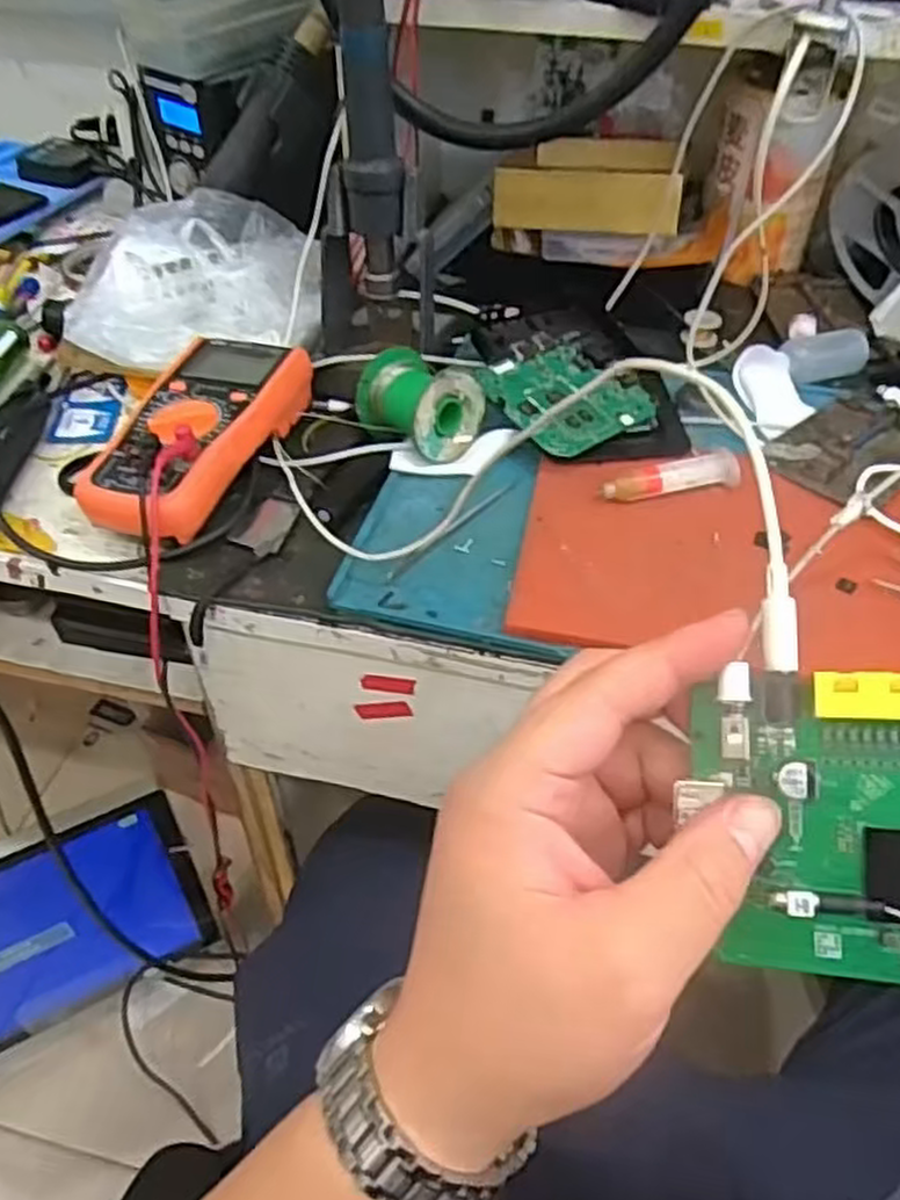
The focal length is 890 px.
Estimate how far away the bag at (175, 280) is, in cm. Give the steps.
Opposite edges: (64, 311), (320, 262)
True span ~ 20.2 cm
Span in pixels = sqrt((320 - 64)**2 + (311 - 262)**2) = 261 px
Depth = focal length * true span / span in pixels = 890 * 20.2 / 261 = 68.9 cm
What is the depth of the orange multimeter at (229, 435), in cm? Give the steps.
Opposite edges: (280, 347), (114, 532)
True span ~ 16.6 cm
Span in pixels = sqrt((280 - 114)**2 + (532 - 347)**2) = 249 px
Depth = focal length * true span / span in pixels = 890 * 16.6 / 249 = 59.3 cm
